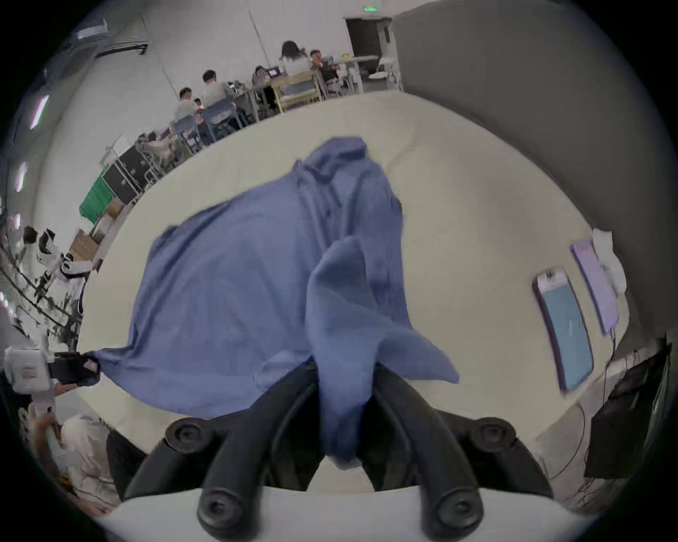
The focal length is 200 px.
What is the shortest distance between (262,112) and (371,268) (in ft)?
13.403

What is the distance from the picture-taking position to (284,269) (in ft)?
0.945

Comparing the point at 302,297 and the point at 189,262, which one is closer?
the point at 302,297

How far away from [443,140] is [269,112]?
412.5 centimetres

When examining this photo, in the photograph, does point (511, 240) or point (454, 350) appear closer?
point (454, 350)

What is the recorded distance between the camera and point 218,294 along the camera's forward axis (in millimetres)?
290

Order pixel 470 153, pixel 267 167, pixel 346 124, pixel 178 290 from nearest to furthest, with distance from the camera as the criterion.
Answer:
pixel 178 290
pixel 470 153
pixel 267 167
pixel 346 124

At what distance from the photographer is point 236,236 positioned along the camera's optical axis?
0.357 metres

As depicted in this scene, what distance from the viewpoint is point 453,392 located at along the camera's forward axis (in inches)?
6.56

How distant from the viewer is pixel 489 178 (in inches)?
12.40

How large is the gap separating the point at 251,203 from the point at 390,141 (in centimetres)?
37.9

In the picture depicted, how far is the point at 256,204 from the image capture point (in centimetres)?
40.0

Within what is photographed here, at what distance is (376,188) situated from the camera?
0.332 meters

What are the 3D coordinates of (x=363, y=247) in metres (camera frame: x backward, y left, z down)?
(-0.273, -0.034, -0.033)

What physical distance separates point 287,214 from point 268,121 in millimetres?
982

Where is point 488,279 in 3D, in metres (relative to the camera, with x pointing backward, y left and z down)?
(-0.218, -0.198, 0.011)

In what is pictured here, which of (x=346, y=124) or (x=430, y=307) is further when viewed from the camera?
(x=346, y=124)

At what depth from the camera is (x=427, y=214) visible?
292 mm

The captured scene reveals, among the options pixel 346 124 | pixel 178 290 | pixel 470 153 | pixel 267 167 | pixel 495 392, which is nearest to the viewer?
pixel 495 392

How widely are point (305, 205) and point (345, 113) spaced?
604 millimetres

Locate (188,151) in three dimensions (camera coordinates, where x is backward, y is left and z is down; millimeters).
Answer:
(-2643, 2831, -2259)

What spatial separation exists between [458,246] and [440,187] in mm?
138

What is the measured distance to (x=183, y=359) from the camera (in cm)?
23.5
